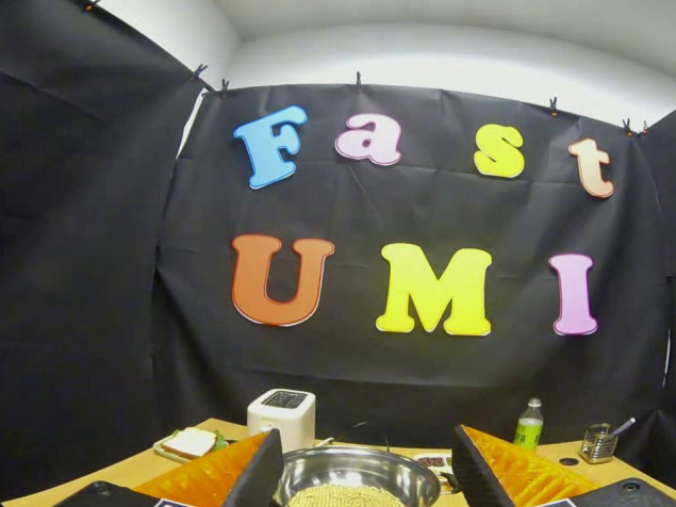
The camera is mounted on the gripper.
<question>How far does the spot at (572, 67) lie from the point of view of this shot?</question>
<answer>around 129 centimeters</answer>
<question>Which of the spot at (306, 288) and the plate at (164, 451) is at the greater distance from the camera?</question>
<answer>the spot at (306, 288)</answer>
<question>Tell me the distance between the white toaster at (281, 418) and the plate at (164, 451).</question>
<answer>around 27 centimeters</answer>
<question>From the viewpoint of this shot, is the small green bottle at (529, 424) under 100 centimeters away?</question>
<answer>yes</answer>
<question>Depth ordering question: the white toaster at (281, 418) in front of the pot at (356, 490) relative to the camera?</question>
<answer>no</answer>
